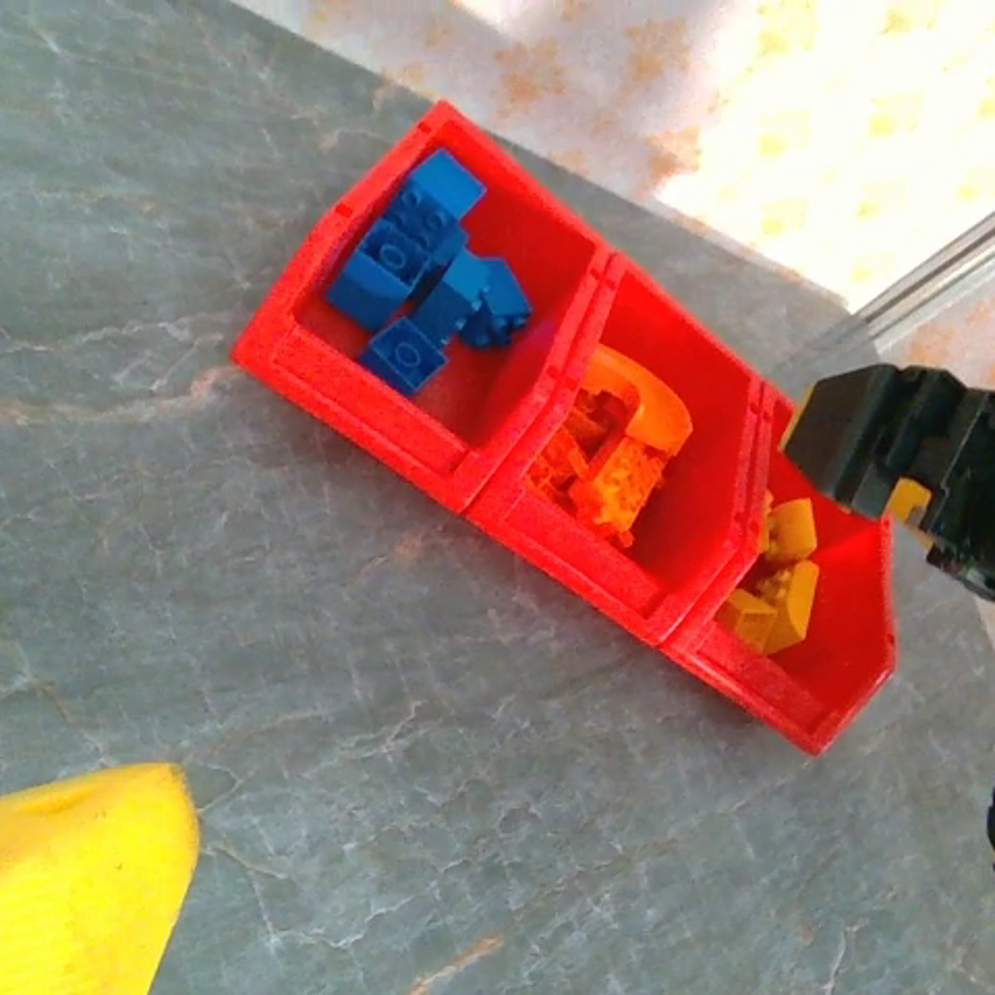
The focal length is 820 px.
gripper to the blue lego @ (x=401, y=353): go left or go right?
left

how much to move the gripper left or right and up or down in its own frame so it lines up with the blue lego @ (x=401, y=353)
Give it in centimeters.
left: 9.3 cm, then down: 3.9 cm

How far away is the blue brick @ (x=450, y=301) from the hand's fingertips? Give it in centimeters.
approximately 34.8 cm

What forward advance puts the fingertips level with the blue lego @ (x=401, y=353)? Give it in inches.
approximately 12.8 in

